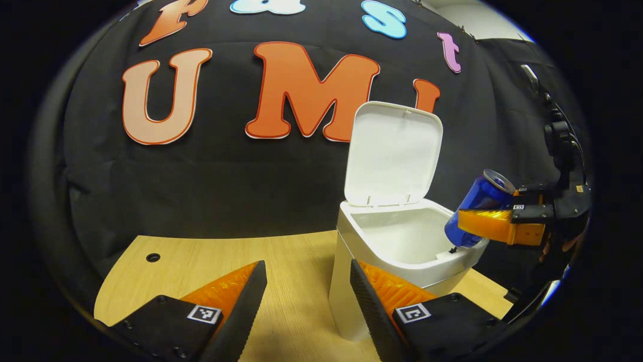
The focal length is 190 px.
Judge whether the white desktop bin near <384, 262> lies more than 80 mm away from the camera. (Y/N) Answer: Y
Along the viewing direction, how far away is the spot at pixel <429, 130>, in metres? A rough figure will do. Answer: 0.32
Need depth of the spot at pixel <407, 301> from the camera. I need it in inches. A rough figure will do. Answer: 3
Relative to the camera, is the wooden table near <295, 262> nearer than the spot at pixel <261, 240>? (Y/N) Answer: Y
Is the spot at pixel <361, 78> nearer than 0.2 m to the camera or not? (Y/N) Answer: N
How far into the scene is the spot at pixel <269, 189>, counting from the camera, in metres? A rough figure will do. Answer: 0.53
